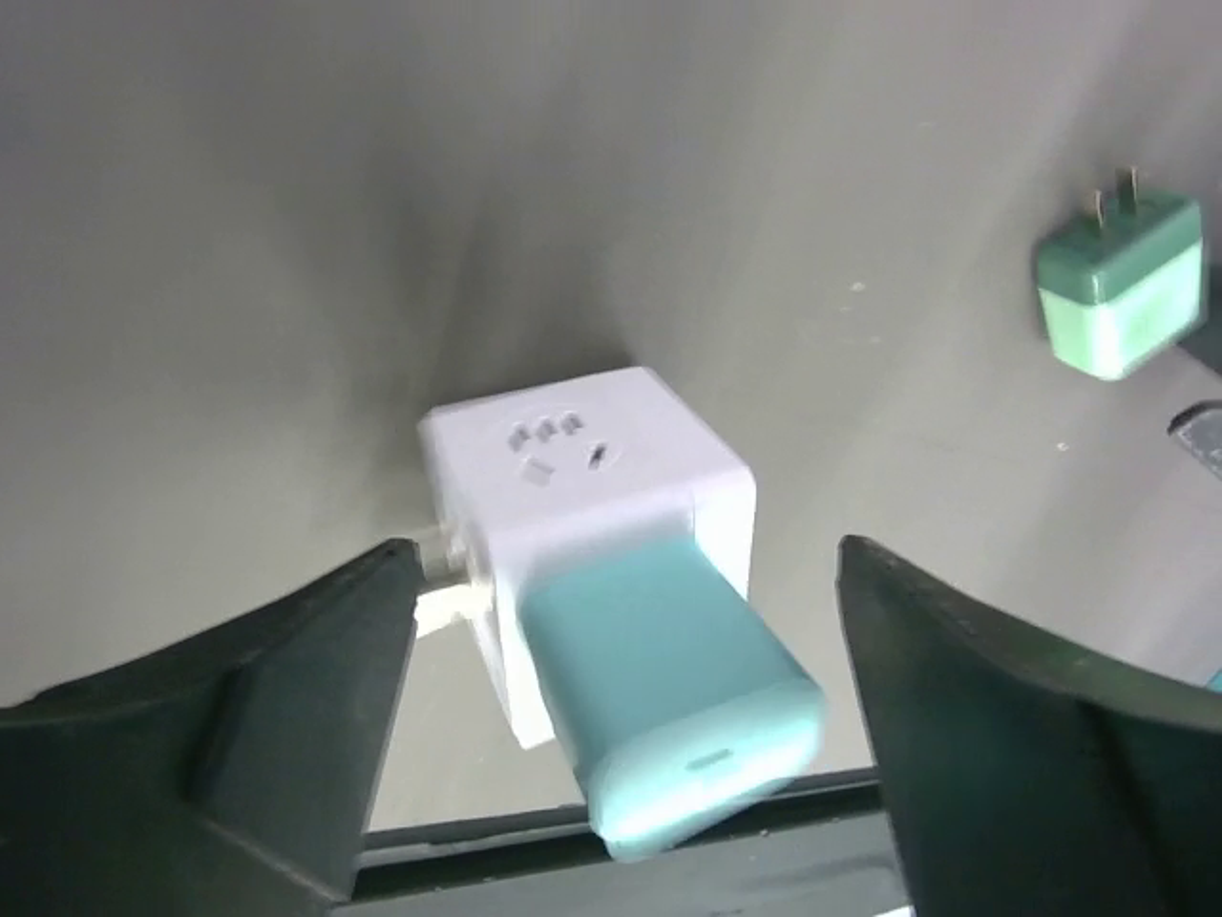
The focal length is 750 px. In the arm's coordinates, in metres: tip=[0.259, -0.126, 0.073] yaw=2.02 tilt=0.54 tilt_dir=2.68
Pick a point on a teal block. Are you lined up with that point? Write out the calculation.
Teal block: at (671, 707)
Where the gripper would land: (625, 555)
Error right in the picture ≈ -0.008 m (measured in the arm's xy plane; from this camera angle, the point appears right of the landing spot)
Error up in the picture ≈ -0.003 m
Picture right, in the arm's axes = (cos(yaw), sin(yaw)) = (cos(2.02), sin(2.02)) = (-0.434, 0.901)
Picture up, in the arm's axes = (-sin(yaw), cos(yaw)) = (-0.901, -0.434)
Move = error right × picture right + error up × picture up = -0.008 × (-0.434, 0.901) + (-0.003) × (-0.901, -0.434) = (0.006, -0.006) m
Target = tip + move = (0.259, -0.126) + (0.006, -0.006) = (0.265, -0.132) m
Length of the move = √(0.006² + (-0.006)²) = 0.008 m
Lined up (within 0.02 m)? 0.008 < 0.02, so yes
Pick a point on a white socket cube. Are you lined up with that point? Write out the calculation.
White socket cube: at (571, 478)
Where the gripper would land: (625, 555)
Error right in the picture ≈ -0.006 m
Error up in the picture ≈ 0.012 m
Picture right, in the arm's axes = (cos(yaw), sin(yaw)) = (cos(2.02), sin(2.02)) = (-0.434, 0.901)
Picture up, in the arm's axes = (-sin(yaw), cos(yaw)) = (-0.901, -0.434)
Move = error right × picture right + error up × picture up = -0.006 × (-0.434, 0.901) + 0.012 × (-0.901, -0.434) = (-0.008, -0.011) m
Target = tip + move = (0.259, -0.126) + (-0.008, -0.011) = (0.251, -0.137) m
Length of the move = √((-0.008)² + (-0.011)²) = 0.014 m
Lined up (within 0.02 m)? 0.014 < 0.02, so yes
